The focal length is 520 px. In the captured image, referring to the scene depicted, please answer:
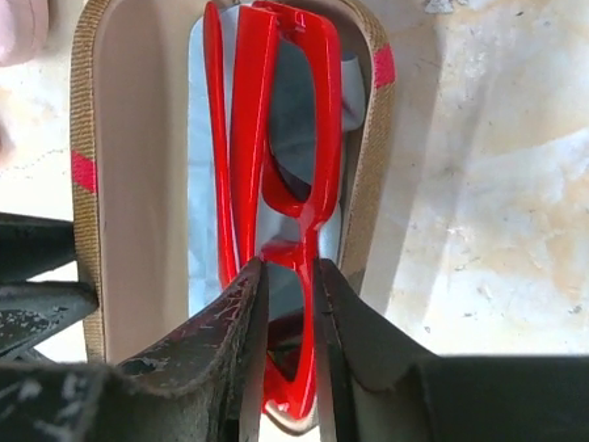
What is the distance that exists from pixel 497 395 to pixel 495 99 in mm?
129

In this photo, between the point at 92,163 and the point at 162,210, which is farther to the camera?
the point at 162,210

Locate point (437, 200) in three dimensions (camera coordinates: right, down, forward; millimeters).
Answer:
(47, -7, 166)

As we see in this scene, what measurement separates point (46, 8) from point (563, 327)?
23.4 cm

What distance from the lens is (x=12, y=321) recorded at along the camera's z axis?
0.144 m

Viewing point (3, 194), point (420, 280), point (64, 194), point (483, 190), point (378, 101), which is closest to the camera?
point (378, 101)

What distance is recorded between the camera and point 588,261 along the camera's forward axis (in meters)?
0.149

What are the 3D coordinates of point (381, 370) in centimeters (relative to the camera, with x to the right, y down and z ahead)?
(1.2, 2.1, 7.2)

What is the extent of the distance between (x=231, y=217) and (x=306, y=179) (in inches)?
0.97

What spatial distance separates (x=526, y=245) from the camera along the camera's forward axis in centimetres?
15.7

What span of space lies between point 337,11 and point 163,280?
10.5 cm

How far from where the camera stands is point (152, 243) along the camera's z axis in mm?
168

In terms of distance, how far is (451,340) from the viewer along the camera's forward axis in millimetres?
183

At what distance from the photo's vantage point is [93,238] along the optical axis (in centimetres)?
14.7

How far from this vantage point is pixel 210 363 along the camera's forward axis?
7.3 cm

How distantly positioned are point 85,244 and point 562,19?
0.144 m

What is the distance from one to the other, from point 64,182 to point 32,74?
56mm

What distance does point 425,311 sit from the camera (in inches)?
7.25

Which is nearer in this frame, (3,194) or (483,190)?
(483,190)

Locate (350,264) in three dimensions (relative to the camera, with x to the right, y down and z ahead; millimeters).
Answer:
(17, 13, 152)

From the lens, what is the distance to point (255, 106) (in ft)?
0.443

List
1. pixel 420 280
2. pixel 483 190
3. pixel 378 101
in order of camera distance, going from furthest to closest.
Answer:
pixel 420 280, pixel 483 190, pixel 378 101

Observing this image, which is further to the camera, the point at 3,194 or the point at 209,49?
the point at 3,194
